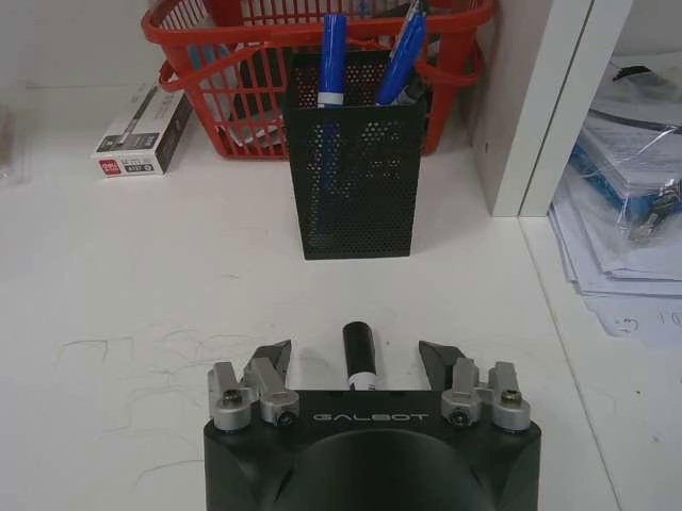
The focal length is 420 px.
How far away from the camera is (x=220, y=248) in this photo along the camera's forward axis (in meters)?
0.300

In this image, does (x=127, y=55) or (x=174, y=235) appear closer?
(x=174, y=235)

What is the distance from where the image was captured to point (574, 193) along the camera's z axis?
0.963 ft

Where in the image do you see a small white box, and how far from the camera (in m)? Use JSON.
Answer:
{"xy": [142, 130], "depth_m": 0.376}

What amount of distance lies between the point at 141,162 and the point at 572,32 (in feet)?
1.070

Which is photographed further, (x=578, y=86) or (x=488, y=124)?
(x=488, y=124)

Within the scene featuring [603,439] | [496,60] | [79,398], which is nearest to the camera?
[603,439]

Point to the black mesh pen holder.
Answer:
[352,160]

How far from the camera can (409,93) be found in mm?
203

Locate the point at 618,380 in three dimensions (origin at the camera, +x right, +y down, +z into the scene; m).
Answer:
(0.149, 0.064, 0.217)

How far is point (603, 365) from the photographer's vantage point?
223 mm

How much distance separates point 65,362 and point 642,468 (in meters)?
0.307

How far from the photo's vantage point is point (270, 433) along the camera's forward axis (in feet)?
0.391

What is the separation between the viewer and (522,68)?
0.244 metres

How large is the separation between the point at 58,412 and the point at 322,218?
18.2 centimetres

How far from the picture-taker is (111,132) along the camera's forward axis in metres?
0.377

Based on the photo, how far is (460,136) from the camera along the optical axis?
1.241 ft

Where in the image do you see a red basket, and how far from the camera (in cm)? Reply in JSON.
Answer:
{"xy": [225, 64], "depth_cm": 28.3}

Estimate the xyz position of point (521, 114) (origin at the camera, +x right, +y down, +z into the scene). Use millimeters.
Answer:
(111, -86, 247)

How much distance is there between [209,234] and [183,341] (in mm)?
92
